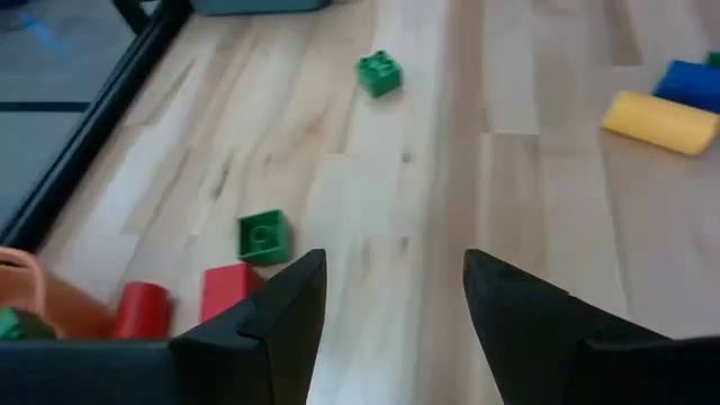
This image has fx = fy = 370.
If the small green plastic brick at <378, 72> drifted to the left in the image and the green block at <24, 326> didn't move, would the two get closer horizontally?
Answer: yes
Suppose a fan blew on the green block at <24, 326> from the side that faces the centre of the picture. Which way would it get pushed, right or left?
Answer: left
If I'm looking into the lens and want the red block at <231, 281> moved next to the small green plastic brick at <378, 72>, do I move it to my right or left?
Answer: left
If a loop walks image rows from top to bottom, which of the red block at <231, 281> or the small green plastic brick at <378, 72> does it hit last?
Answer: the red block
